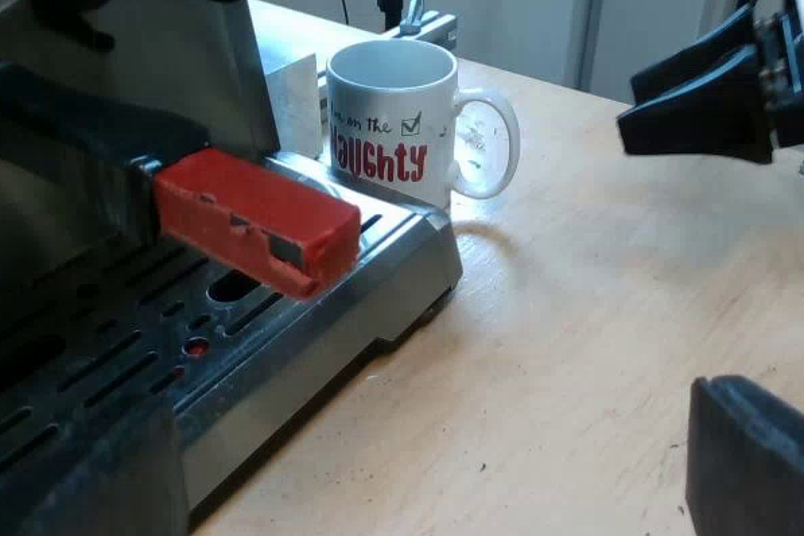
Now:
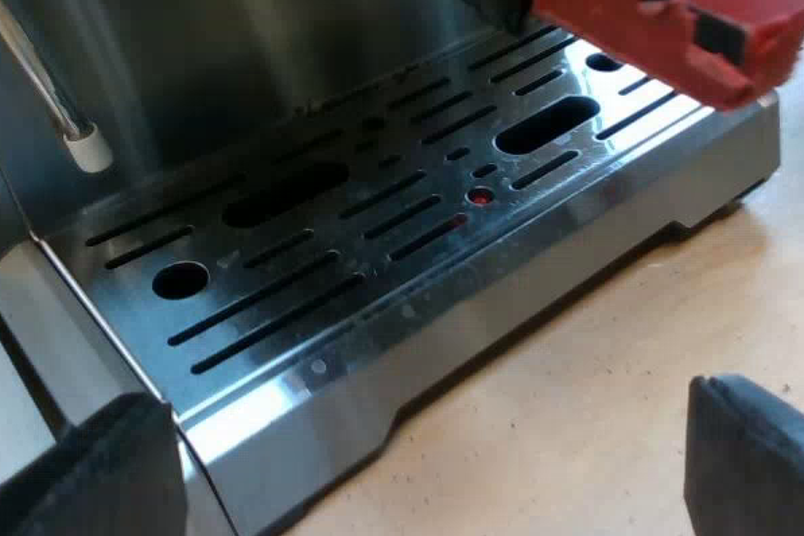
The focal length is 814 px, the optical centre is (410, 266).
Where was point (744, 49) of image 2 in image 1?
[302, 258]
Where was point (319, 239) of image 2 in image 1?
[38, 415]
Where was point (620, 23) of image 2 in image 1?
[222, 240]
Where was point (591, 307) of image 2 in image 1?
[318, 426]
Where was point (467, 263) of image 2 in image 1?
[187, 413]
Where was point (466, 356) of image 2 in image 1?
[198, 499]
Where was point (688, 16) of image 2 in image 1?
[263, 236]
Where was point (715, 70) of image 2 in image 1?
[289, 273]
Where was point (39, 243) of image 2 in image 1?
out of view
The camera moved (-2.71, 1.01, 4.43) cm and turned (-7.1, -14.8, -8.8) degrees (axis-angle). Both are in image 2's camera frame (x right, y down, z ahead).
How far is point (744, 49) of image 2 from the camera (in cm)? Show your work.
Same point in image 1: (302, 258)
Lens distortion: small
With the camera's turn undone = (302, 258) rotated by (7.1, 14.8, 8.8) degrees = (523, 156)
Shift in x = 523 − 744 = -221 px
Pixels from centre = 523 − 410 = 113 px
Depth = (focal length × move right − pixels from centre × move ahead) ÷ shift = (814 × (-2.71) − 113 × 4.43) ÷ (-221) = (-2205.94 − 500.59) ÷ (-221) = -2706.53 ÷ (-221) = 12.2 cm
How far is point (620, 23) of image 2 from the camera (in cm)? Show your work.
Same point in image 1: (222, 240)
Lens distortion: small
With the camera's turn undone = (222, 240) rotated by (7.1, 14.8, 8.8) degrees = (448, 128)
Shift in x = 448 − 620 = -172 px
Pixels from centre = 448 − 410 = 38 px
Depth = (focal length × move right − pixels from centre × move ahead) ÷ shift = (814 × (-2.71) − 38 × 4.43) ÷ (-172) = (-2205.94 − 168.34) ÷ (-172) = -2374.28 ÷ (-172) = 13.8 cm
